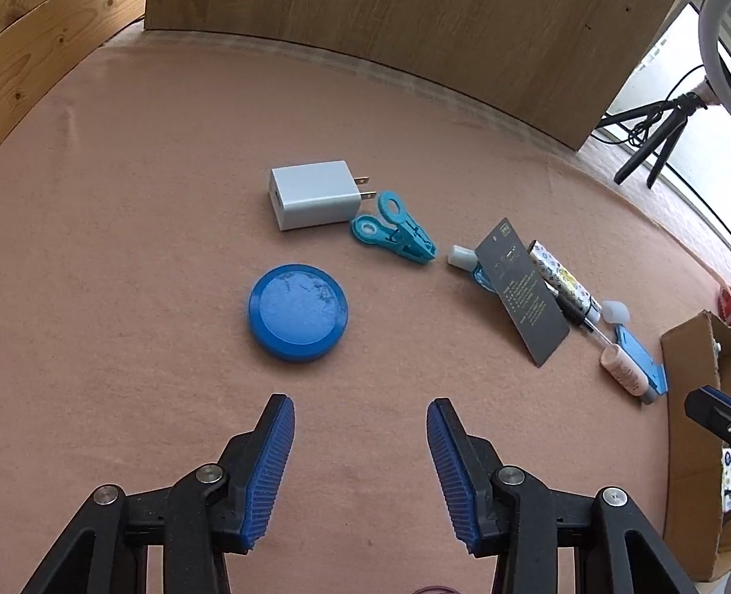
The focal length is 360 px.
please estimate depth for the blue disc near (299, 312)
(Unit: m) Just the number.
0.174
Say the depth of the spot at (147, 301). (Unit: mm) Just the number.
165
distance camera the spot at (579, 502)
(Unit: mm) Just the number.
67
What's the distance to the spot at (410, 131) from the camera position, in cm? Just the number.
28.4
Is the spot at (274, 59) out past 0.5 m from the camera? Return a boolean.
false
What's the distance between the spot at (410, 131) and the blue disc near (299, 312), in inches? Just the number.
7.8
